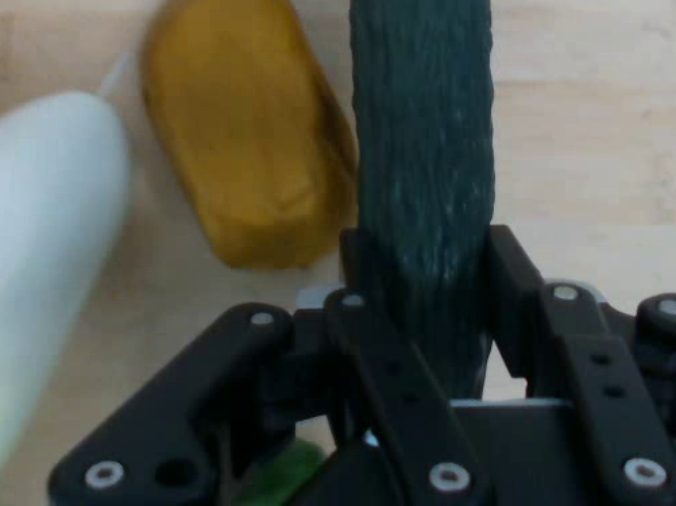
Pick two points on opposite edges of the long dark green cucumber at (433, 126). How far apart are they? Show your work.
Real size: about 3.1 cm
Edge pixels: (356, 126), (491, 126)
Size in the image = 491 - 356 = 135 px
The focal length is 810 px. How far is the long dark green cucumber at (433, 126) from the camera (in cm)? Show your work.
Distance from the camera = focal length * real size / size in the image = 810 * 3.1 / 135 = 18.6 cm
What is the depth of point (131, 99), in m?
0.28
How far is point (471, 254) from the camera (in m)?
0.18
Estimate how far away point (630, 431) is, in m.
0.10
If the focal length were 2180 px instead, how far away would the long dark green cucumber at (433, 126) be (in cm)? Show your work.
Distance from the camera = focal length * real size / size in the image = 2180 * 3.1 / 135 = 50.1 cm
